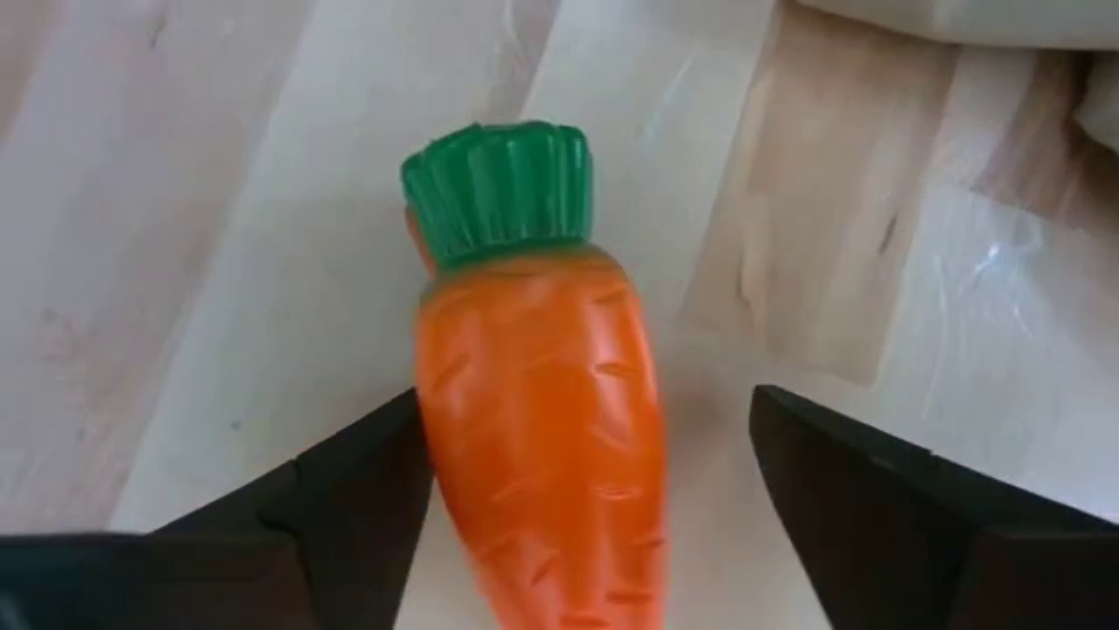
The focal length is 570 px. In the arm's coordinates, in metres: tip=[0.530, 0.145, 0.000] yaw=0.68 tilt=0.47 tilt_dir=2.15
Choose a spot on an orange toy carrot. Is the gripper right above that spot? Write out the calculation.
Orange toy carrot: pixel (534, 420)
Spot straight below the gripper: (611, 411)
Error right in the image ~ -0.016 m
Error up in the image ~ 0.001 m
Image right, in the arm's axes = (cos(yaw), sin(yaw)) = (cos(0.68), sin(0.68)) = (0.778, 0.629)
Image up, in the arm's axes = (-sin(yaw), cos(yaw)) = (-0.629, 0.778)
Move = error right * image right + error up * image up = -0.016 * (0.778, 0.629) + 0.001 * (-0.629, 0.778) = (-0.013, -0.009) m
Target = tip + move = (0.530, 0.145) + (-0.013, -0.009) = (0.517, 0.136) m
Length of the move = sqrt((-0.013)**2 + (-0.009)**2) = 0.016 m
Lined up (within 0.02 m)? 0.016 < 0.02, so yes
